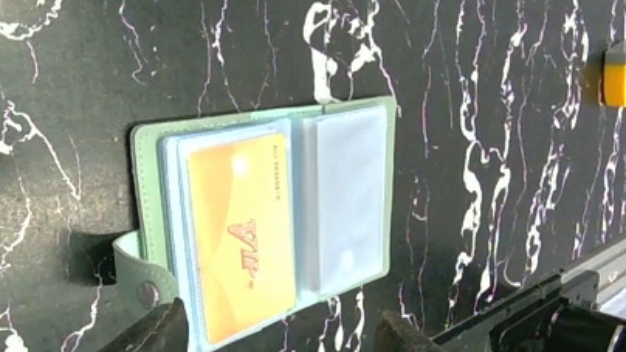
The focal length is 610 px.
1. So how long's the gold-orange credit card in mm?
approx. 84 millimeters
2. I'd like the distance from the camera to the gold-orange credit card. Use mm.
approx. 260 millimeters
